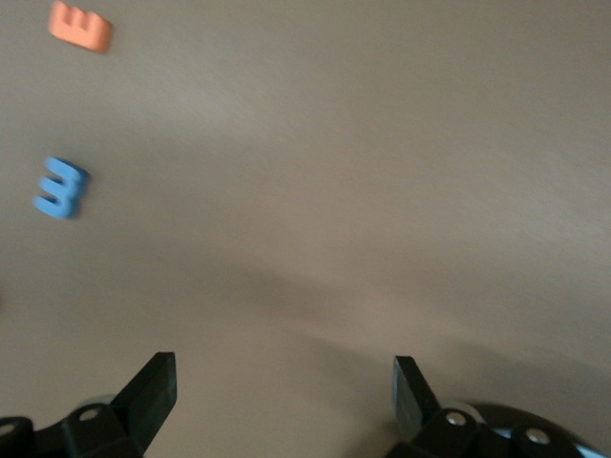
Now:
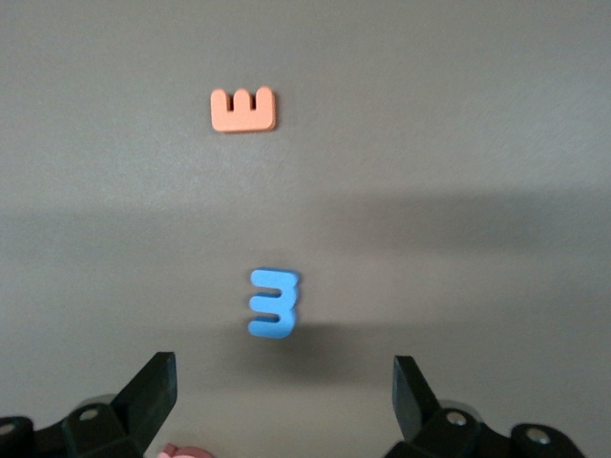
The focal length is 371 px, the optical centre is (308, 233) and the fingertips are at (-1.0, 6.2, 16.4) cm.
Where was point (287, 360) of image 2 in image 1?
[58, 238]
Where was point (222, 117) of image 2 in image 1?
[57, 25]
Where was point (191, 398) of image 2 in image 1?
out of view
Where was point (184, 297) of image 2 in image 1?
out of view
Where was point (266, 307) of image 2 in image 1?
[48, 188]
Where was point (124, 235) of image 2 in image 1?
out of view
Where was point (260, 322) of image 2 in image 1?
[40, 198]
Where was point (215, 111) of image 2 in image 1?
[52, 17]
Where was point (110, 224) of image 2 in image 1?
out of view
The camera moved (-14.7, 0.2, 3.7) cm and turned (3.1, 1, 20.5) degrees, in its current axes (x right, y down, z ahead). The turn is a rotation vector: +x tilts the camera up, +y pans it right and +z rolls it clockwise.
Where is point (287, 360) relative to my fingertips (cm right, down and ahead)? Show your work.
Same point in image 1: (58, 238)
Lens distortion: small
With the camera's turn undone = (58, 238) rotated by (-3.1, -1, -20.5) degrees = (68, 348)
Shift in x = 68 - 287 = -219 px
Pixels from centre = 68 - 308 = -240 px
Depth = (focal length · move right - pixels from centre · move ahead) / shift = (371 · (-14.7) - (-240) · 3.7) / (-219) = (-5453.7 - (-888)) / (-219) = -4565.7 / (-219) = 20.8 cm
Right of the camera = (x - centre x) · depth / focal length = (287 - 308) · 20.8 / 371 = -1.2 cm
Down from the camera = (y - centre y) · depth / focal length = (360 - 233) · 20.8 / 371 = 7.1 cm
Offset = (right, down, depth) - fingertips = (-1.2, 7.1, 20.8) - (-1.0, 6.2, 16.4) = (-0.2, 0.9, 4.4) cm
Between the fingers? no
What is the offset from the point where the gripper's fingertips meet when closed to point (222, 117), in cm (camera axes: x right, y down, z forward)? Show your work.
Same point in image 1: (57, 25)
Lens distortion: small
With the camera's turn undone = (57, 25) rotated by (-3.1, -1, -20.5) degrees = (0, 148)
Shift in x = 0 - 222 = -222 px
Pixels from centre = 0 - 308 = -308 px
Depth = (focal length · move right - pixels from centre · move ahead) / shift = (371 · (-14.7) - (-308) · 3.7) / (-222) = (-5453.7 - (-1139.6)) / (-222) = -4314.1 / (-222) = 19.4 cm
Right of the camera = (x - centre x) · depth / focal length = (222 - 308) · 19.4 / 371 = -4.5 cm
Down from the camera = (y - centre y) · depth / focal length = (117 - 233) · 19.4 / 371 = -6.1 cm
Offset = (right, down, depth) - fingertips = (-4.5, -6.1, 19.4) - (-1.0, 6.2, 16.4) = (-3.5, -12.3, 3.0) cm
Between the fingers? no
